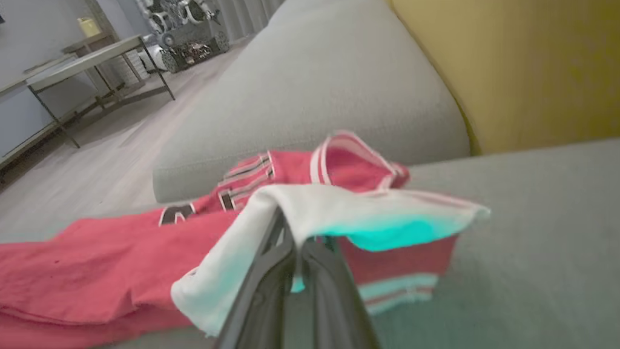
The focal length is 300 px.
The z-distance from the camera to the point at (605, 99) is 32.8 cm.
In camera coordinates, the point at (412, 50) has a depth of 61.6 cm.
Between the point at (396, 297) and the point at (2, 46), the greater distance from the camera belongs to the point at (2, 46).
The 3D distance between the point at (396, 297) and the point at (419, 75) comes to 44.1 cm.
Measured point to point, the point at (2, 46) and the point at (605, 99) are 329.1 cm apart.
From the camera's viewpoint, the closer of the point at (98, 320) and the point at (419, 75) is the point at (98, 320).
The camera's distance to the point at (599, 99) comes out to 33.0 cm.
